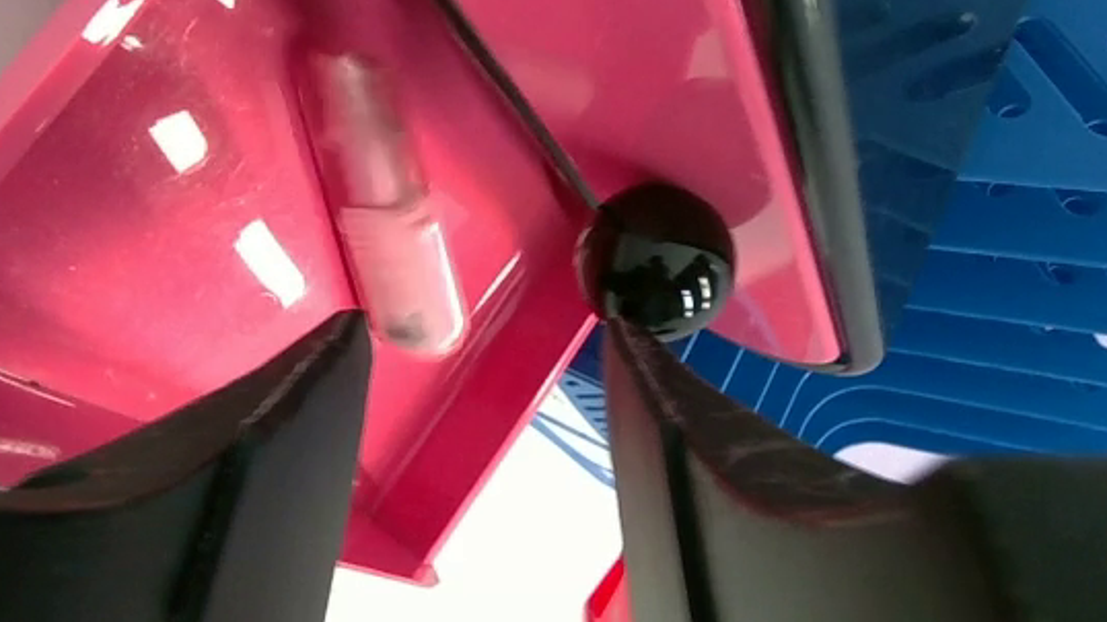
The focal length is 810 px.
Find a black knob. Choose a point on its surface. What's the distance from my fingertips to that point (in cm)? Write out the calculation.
Where the fingertips would meet: pixel (484, 329), depth ≈ 14.9 cm
Black knob: pixel (659, 250), depth ≈ 14.9 cm
Forward = object depth - fingertip depth = 14.9 - 14.9 = 0.0 cm
Right of the fingertips ≈ 3.2 cm
Down from the fingertips ≈ -1.5 cm
Distance = √(forward² + right² + down²) = √(0.0² + 3.2² + (-1.5)²) = 3.5 cm
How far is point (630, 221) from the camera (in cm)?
15.0
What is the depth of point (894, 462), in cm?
51.3
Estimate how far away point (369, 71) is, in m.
0.185
